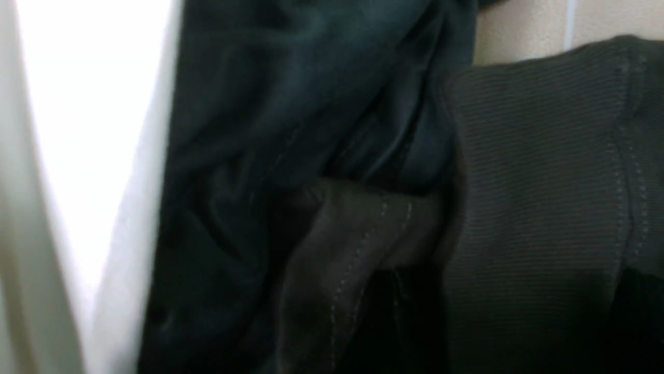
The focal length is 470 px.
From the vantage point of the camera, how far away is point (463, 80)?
118 mm

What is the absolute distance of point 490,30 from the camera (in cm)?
13.1

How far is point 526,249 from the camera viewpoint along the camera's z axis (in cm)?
11.2

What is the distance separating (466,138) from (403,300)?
0.139 ft

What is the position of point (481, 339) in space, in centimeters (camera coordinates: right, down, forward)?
(3.4, 3.4, 10.9)

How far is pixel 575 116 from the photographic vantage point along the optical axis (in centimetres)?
11.9

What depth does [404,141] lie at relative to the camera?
0.12 metres

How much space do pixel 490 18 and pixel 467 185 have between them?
0.167ft

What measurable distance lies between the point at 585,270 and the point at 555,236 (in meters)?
0.01

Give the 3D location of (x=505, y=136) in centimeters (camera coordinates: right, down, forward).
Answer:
(4.2, -1.4, 11.6)

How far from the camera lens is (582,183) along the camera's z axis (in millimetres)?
115

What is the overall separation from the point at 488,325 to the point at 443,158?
0.04 metres

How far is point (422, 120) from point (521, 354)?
2.37 inches

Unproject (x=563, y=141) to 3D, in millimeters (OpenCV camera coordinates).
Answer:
(57, -13, 118)

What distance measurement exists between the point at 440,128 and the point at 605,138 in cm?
4.1

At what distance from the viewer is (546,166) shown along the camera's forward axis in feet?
0.38

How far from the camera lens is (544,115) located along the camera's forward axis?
119 millimetres

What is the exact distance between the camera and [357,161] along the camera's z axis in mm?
112
